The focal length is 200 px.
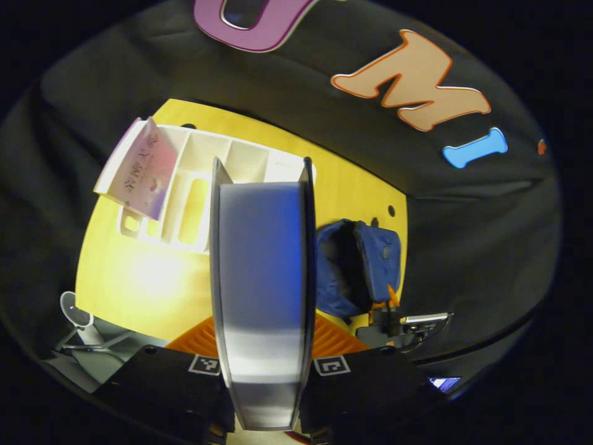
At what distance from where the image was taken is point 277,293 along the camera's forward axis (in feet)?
0.247

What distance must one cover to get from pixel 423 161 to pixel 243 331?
2.217 feet

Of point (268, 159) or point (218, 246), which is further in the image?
point (268, 159)

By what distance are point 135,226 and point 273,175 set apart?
34.0 centimetres

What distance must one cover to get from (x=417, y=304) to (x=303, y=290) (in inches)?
42.90

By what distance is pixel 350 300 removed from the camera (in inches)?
21.33

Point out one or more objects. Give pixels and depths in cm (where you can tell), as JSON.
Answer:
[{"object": "blue-covered book", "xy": [261, 266], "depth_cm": 7.6}, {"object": "white bookshelf", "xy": [199, 152], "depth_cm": 33.9}, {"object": "pink book", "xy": [144, 170], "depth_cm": 24.0}, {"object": "blue schoolbag", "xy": [357, 266]}, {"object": "yellow table", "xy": [144, 278], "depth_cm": 34.0}]

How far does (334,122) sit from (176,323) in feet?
2.316

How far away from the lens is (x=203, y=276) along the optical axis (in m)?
0.410

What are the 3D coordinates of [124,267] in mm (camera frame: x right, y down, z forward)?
(-394, 119, 319)

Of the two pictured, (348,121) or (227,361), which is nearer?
(227,361)

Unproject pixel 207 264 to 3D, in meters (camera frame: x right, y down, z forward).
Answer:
(-0.208, 0.112, 0.421)

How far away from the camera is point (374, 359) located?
0.234 feet

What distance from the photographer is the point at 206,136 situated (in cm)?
28.6

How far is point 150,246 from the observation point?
1.188ft

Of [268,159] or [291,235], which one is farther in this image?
[268,159]

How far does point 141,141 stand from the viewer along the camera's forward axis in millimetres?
206

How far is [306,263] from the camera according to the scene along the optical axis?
0.079 metres
